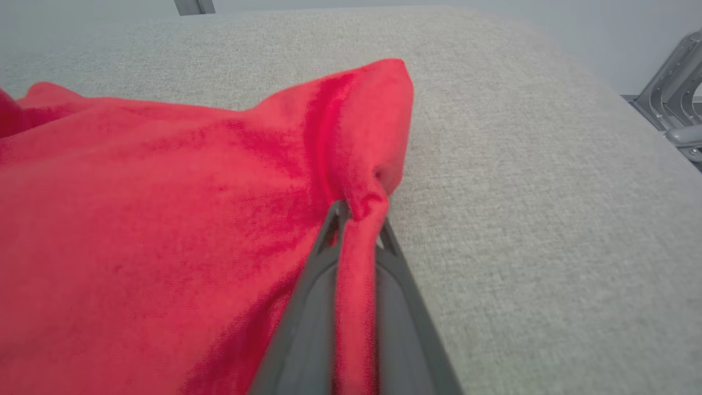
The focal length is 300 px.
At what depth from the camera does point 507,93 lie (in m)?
0.193

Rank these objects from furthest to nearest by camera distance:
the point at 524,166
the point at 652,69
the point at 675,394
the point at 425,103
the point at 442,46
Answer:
the point at 652,69
the point at 442,46
the point at 425,103
the point at 524,166
the point at 675,394

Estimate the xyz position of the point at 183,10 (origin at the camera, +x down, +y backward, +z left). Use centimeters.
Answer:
(-33.1, -52.1, 29.5)

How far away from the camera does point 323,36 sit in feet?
0.770

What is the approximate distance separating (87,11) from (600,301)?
2.509ft

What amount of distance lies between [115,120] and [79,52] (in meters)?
0.146

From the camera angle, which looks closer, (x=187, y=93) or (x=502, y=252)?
(x=502, y=252)

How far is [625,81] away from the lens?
682mm

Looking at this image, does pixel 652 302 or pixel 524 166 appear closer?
pixel 652 302

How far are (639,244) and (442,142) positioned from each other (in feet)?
0.331

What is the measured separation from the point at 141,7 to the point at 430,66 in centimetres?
56.4

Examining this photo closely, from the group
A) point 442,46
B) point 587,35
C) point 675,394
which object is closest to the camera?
point 675,394

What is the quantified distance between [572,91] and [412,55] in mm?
115

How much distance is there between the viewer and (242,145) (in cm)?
12.7

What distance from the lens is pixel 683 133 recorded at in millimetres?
563

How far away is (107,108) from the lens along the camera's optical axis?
137mm

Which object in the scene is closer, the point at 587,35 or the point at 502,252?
the point at 502,252

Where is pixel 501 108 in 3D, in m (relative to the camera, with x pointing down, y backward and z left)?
(-0.055, -0.182, -0.093)

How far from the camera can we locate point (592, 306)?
111mm

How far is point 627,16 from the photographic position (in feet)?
1.837

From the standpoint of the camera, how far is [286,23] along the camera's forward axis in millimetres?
251

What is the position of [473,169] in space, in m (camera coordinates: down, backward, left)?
(-0.014, -0.150, -0.062)

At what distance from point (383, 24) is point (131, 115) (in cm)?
20.6
